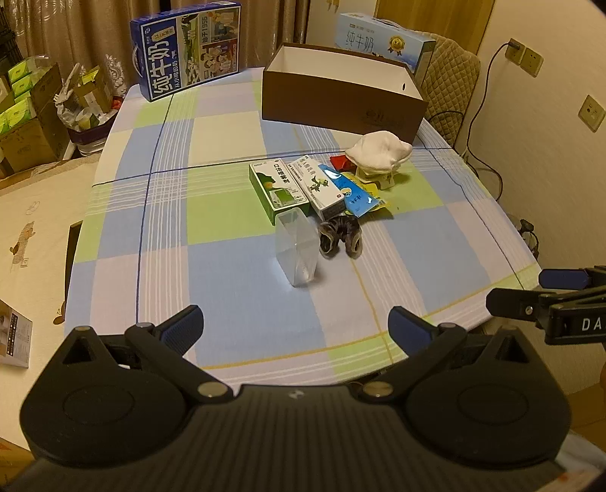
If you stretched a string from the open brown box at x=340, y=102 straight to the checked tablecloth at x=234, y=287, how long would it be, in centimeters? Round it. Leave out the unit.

42

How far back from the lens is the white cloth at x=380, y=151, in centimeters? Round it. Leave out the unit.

45

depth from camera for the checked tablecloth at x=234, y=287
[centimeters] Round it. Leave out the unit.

35

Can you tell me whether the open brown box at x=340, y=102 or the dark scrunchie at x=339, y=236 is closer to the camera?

dark scrunchie

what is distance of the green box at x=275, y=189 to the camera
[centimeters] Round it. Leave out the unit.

41

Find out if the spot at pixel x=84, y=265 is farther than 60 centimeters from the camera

nope

